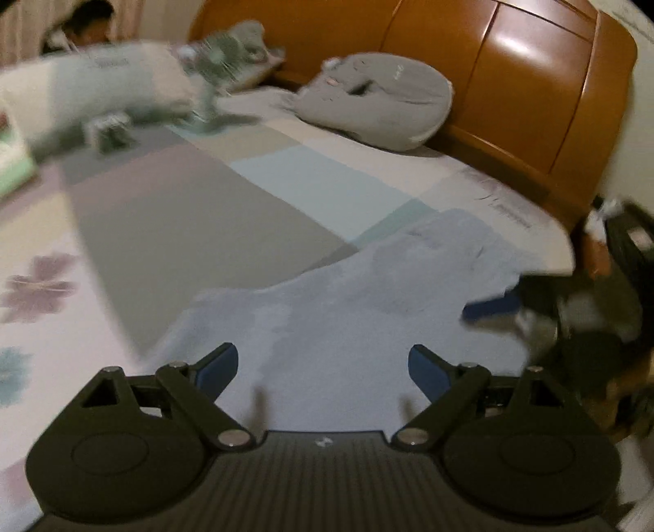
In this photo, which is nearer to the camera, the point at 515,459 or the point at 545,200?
the point at 515,459

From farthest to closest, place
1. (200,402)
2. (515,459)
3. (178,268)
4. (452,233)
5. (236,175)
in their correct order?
(236,175) > (452,233) > (178,268) > (200,402) > (515,459)

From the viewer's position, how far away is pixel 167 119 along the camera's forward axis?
20.72 inches

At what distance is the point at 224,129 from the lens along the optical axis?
21.05 inches

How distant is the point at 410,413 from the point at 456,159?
0.634 m

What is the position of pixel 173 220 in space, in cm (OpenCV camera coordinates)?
(-17.0, -6.3, 31.2)

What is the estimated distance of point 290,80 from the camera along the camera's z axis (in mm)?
840

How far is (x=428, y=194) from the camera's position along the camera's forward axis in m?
0.460

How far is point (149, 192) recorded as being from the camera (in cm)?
34.4

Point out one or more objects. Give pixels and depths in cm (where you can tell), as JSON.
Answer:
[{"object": "wooden headboard", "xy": [490, 82], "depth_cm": 52.2}, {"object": "person", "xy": [88, 27]}]

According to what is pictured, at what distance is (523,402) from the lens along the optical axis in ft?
0.226

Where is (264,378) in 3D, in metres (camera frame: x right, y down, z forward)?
(-0.041, 0.070, 0.200)

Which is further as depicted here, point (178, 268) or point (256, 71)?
point (256, 71)

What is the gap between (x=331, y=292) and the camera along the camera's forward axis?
26.0 cm

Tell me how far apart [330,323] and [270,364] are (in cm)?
5.9

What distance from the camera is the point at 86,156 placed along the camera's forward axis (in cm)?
40.3

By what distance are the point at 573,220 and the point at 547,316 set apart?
52.4cm

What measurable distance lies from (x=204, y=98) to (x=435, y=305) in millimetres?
545
